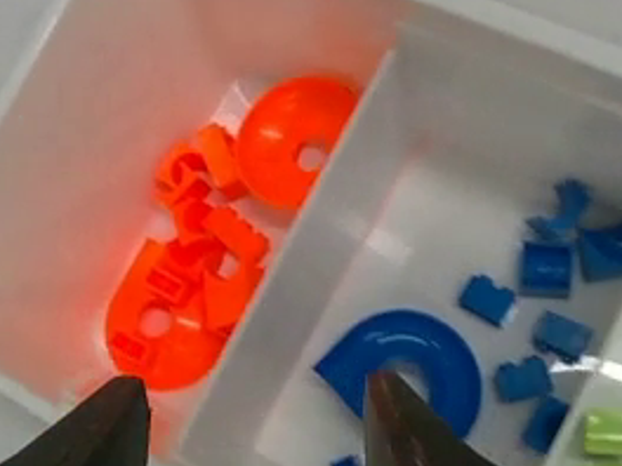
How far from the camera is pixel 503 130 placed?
27.9 centimetres

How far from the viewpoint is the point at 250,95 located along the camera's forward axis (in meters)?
0.343

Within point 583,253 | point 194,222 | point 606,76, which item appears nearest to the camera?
point 606,76

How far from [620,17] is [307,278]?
0.142 metres

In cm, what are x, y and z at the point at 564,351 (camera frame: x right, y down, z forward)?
(7.6, 3.6, 28.1)

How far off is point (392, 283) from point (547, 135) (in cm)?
7.3

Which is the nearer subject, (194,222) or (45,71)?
(45,71)

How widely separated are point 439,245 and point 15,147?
13.6 centimetres

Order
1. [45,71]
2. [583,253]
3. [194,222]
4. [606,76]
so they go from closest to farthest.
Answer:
[606,76] → [45,71] → [583,253] → [194,222]

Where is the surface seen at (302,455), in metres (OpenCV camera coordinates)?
(-0.003, 0.072, 0.300)

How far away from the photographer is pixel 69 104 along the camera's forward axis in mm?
279

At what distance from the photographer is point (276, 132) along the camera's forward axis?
320 mm

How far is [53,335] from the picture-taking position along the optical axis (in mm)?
310

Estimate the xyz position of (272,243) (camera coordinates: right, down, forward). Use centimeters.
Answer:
(-1.4, 0.4, 32.5)

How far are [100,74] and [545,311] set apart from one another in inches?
6.08

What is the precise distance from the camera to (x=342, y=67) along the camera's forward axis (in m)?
0.297

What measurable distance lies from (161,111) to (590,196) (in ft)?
0.470

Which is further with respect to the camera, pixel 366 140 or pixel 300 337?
pixel 300 337

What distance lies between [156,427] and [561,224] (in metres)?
0.148

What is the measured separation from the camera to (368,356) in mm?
286

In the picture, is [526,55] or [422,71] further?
[422,71]

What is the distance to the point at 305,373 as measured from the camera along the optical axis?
12.07 inches

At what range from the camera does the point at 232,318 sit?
0.304 metres
